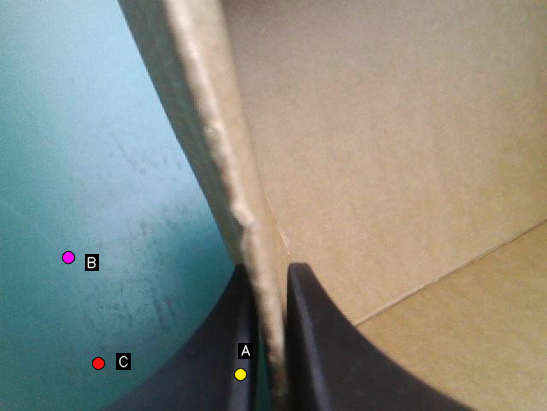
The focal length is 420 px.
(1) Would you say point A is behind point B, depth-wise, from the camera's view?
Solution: No
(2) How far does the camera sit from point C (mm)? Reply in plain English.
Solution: The camera is 283mm from point C.
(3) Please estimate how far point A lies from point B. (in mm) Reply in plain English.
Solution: Looks like 271mm.
